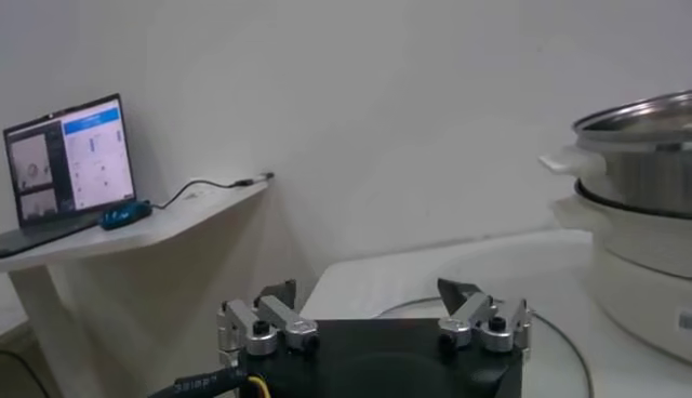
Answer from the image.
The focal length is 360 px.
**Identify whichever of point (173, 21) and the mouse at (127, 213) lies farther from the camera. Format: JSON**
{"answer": "point (173, 21)"}

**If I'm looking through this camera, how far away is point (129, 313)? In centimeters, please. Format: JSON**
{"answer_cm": 90.2}

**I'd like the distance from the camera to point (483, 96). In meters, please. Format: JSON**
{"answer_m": 0.638}

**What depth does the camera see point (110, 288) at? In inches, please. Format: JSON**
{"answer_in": 35.1}

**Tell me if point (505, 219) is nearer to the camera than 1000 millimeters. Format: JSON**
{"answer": true}

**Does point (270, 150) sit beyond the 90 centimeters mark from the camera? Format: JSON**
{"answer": false}

